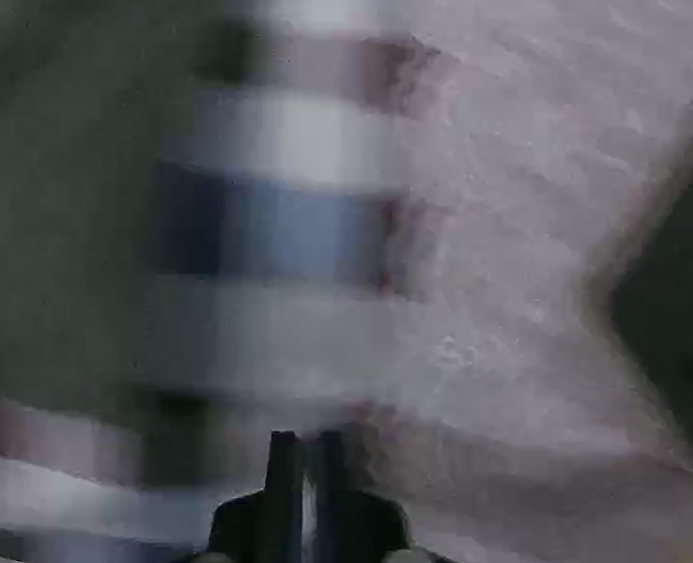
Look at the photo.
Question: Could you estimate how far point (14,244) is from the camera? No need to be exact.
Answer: 0.14 m

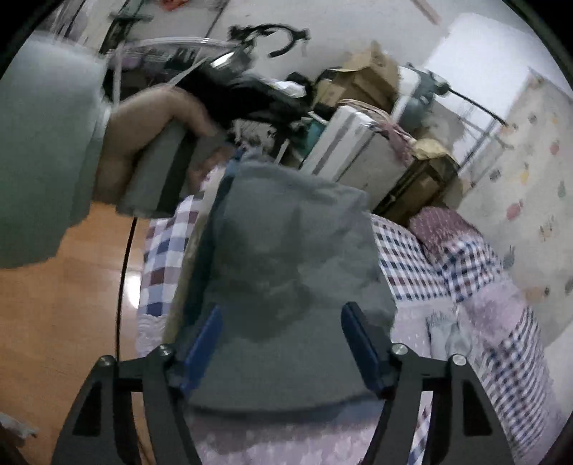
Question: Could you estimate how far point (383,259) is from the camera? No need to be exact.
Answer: 0.51 m

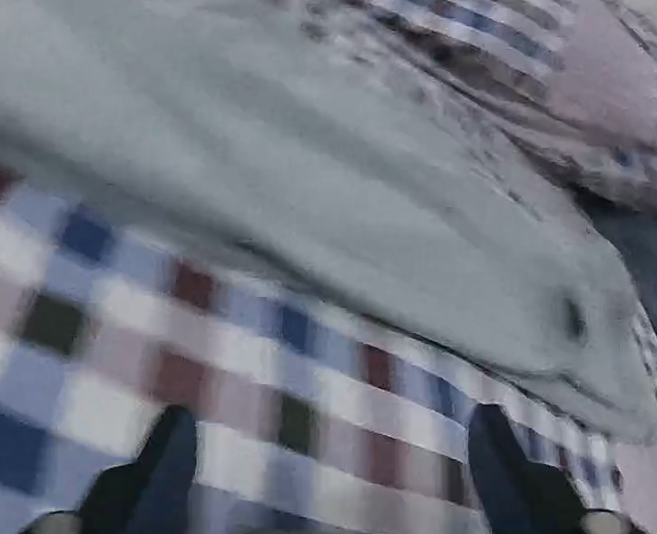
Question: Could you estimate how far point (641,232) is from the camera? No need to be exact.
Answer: 0.95 m

